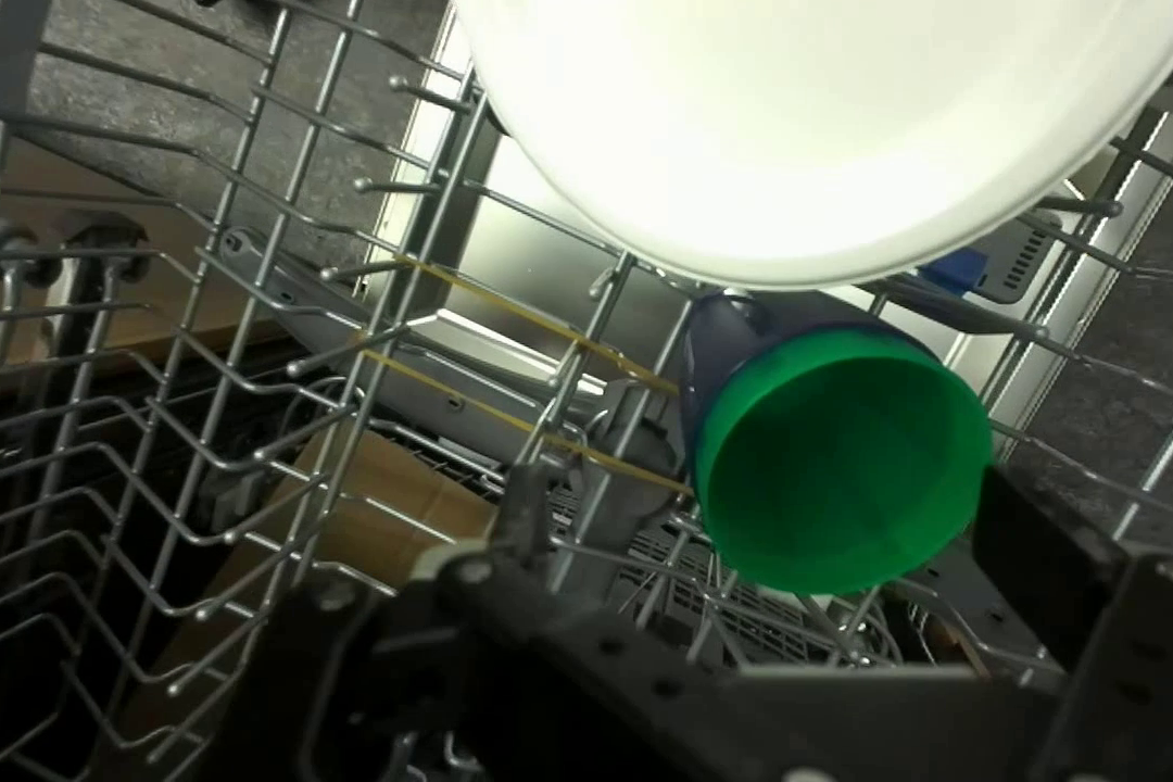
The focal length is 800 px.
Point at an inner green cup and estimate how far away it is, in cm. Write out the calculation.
Pixel: (842, 449)
Edges: (695, 461), (988, 461)
Apparent size = 988 - 695 = 293 px
Physical size ≈ 7.9 cm
Depth = focal length × physical size / apparent size = 800 × 7.9 / 293 = 21.6 cm
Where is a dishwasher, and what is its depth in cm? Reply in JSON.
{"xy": [1025, 609], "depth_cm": 14.1}
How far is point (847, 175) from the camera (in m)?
0.188
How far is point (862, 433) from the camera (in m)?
0.235
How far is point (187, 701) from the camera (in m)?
0.366
